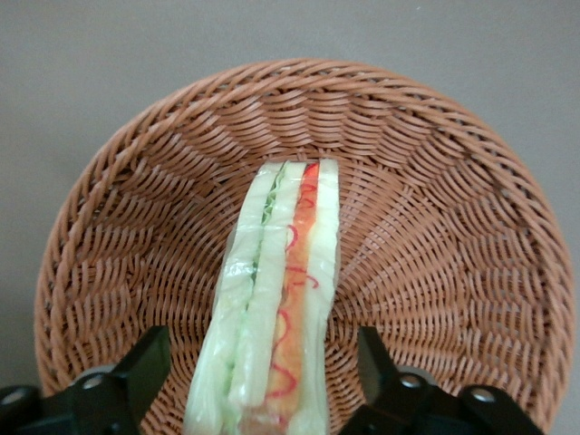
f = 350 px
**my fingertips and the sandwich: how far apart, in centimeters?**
My estimate: 3.0 cm.

